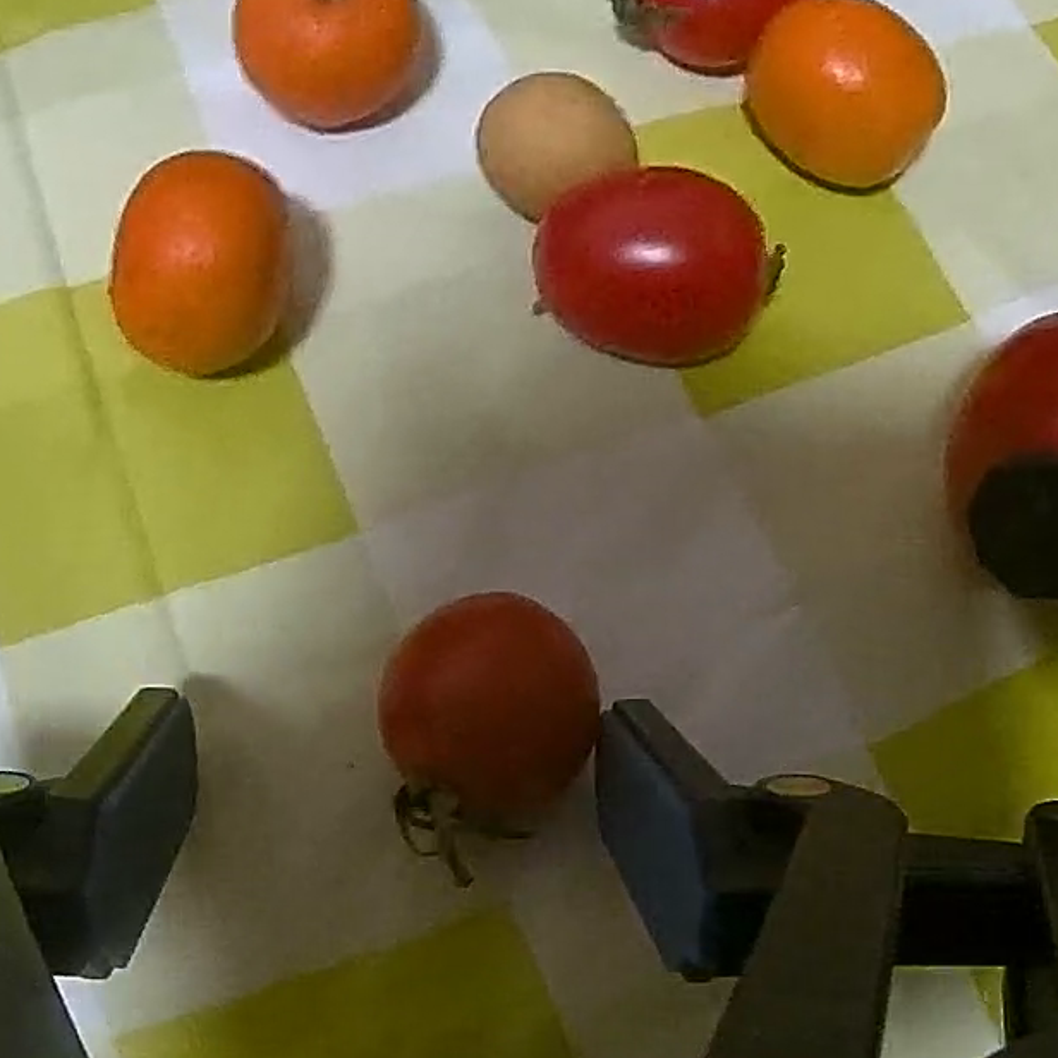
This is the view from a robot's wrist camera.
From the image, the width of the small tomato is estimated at 2.9 cm.
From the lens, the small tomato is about 15.6 cm away.
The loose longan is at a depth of 20.0 cm.
